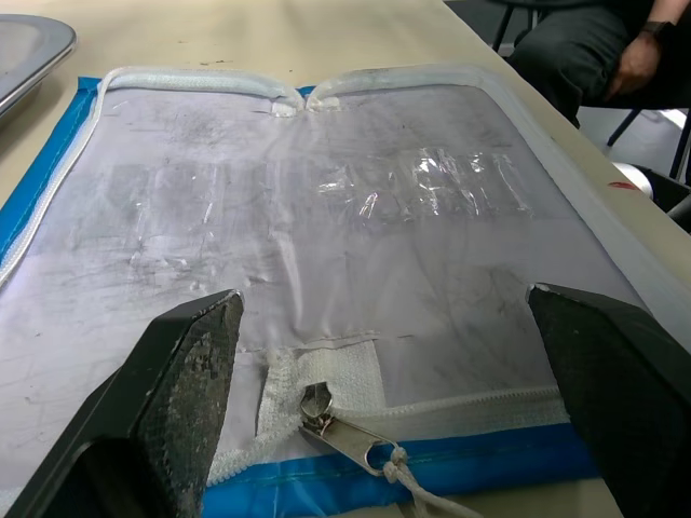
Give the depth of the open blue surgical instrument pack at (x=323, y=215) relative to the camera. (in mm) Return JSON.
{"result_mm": 128}
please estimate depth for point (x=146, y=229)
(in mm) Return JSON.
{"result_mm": 122}
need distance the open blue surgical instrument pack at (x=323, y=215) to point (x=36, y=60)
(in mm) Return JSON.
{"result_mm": 154}
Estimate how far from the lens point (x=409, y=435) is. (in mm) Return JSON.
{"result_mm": 85}
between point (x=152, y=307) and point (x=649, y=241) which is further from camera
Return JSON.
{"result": "point (x=649, y=241)"}
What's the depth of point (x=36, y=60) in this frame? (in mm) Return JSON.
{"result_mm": 185}
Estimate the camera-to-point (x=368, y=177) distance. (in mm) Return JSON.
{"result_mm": 141}
